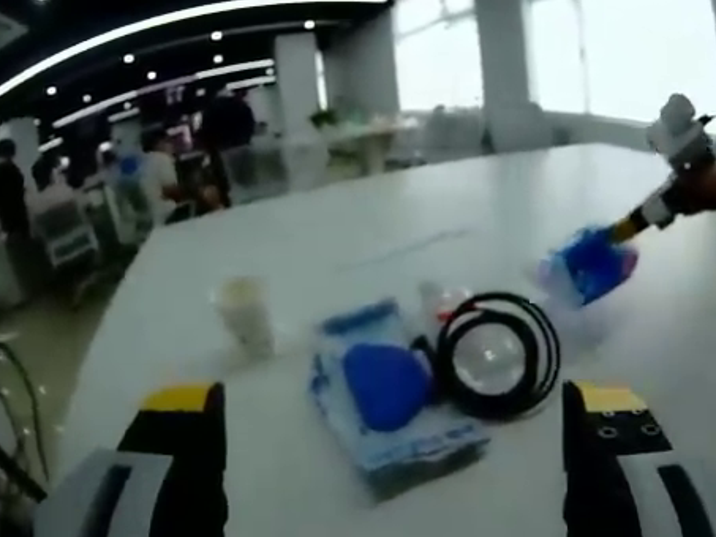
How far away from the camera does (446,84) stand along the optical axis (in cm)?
336.6

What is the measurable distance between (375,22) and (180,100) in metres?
3.383

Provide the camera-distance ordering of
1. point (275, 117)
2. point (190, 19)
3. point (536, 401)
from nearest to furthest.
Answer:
point (536, 401), point (190, 19), point (275, 117)

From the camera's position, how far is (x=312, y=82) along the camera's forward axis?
5051 millimetres

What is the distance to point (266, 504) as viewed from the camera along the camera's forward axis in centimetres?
20.1

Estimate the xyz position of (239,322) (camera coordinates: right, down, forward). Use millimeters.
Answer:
(-125, 58, 334)

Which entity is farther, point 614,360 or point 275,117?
point 275,117

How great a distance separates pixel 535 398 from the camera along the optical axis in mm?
242

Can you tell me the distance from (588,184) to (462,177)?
1.334 ft

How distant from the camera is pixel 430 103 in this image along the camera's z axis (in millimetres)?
3734

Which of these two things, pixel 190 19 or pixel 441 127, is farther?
pixel 190 19

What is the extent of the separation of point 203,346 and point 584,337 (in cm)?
45.1

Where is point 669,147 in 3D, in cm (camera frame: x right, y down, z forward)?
(31.6, -11.8, 21.4)

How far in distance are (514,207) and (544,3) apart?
99.98 inches

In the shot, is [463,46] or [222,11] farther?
[222,11]

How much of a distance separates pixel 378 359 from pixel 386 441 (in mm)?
97

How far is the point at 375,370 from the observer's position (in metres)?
0.309

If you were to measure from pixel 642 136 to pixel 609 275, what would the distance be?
225.9 centimetres

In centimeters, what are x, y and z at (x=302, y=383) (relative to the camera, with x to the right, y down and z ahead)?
(-5.7, 11.4, 32.0)

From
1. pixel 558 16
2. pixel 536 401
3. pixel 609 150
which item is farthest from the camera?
pixel 558 16

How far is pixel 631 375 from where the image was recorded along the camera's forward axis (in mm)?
235

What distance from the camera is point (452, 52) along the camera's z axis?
3065mm

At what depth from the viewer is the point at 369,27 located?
4325 mm
